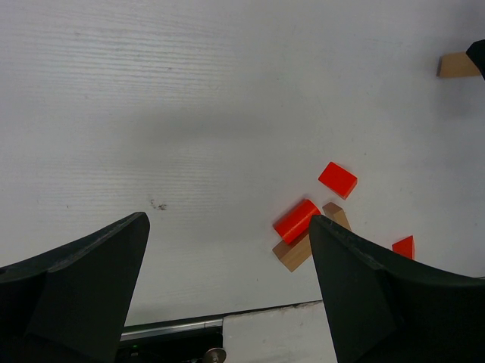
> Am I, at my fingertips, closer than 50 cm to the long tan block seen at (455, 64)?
yes
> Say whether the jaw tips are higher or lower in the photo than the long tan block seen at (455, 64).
The jaw tips are lower in the photo.
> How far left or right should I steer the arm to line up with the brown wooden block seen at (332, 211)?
Laterally, the brown wooden block seen at (332, 211) lies away from the gripper tips by 10.8 cm right.
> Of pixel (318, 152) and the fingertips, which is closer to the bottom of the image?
The fingertips are closer to the bottom edge than pixel (318, 152).
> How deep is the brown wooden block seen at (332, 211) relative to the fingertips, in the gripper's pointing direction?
Looking down the gripper's axis, the fingertips are behind the brown wooden block seen at (332, 211) by 10.6 cm.
